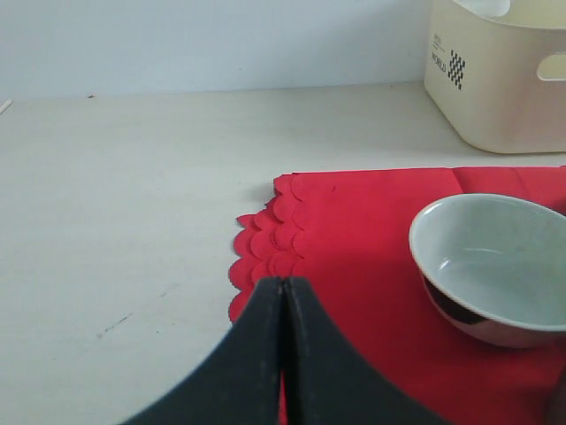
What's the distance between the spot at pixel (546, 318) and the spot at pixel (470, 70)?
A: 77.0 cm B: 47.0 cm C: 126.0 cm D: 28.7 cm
D
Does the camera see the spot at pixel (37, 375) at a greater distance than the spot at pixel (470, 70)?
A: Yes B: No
B
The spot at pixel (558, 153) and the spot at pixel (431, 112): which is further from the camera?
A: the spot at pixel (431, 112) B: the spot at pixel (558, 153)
A
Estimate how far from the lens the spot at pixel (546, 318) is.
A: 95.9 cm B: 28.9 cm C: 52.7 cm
B
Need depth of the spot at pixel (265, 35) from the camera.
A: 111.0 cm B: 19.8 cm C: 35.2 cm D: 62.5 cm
D
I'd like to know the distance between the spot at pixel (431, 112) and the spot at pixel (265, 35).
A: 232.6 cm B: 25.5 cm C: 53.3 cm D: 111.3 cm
B
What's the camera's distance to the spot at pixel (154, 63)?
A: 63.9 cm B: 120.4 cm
A
